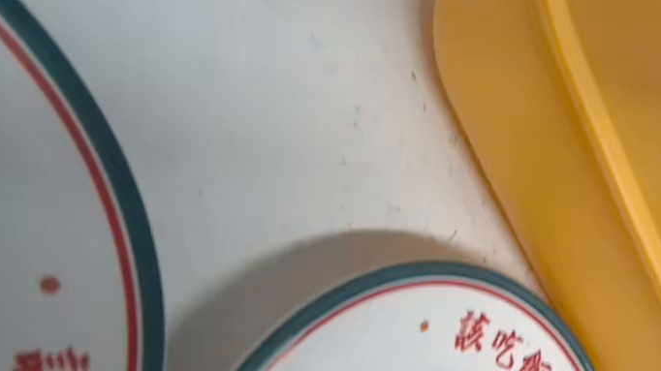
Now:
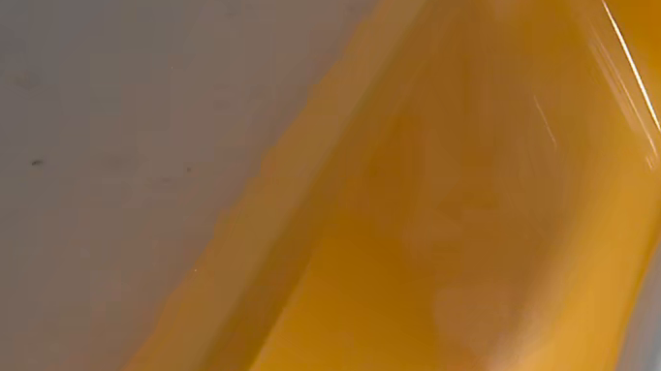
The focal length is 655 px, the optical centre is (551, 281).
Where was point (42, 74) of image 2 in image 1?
out of view
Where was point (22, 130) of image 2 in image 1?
out of view
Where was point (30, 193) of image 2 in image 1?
out of view
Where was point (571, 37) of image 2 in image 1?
out of view
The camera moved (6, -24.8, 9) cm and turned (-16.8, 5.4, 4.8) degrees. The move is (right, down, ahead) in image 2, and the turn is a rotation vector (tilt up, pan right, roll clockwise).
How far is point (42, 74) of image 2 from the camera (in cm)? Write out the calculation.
In image 1: out of view, so can't triangulate
Depth by eye ≈ 13.8 cm
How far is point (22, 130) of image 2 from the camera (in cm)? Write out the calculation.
In image 1: out of view, so can't triangulate
Depth by eye ≈ 13.6 cm
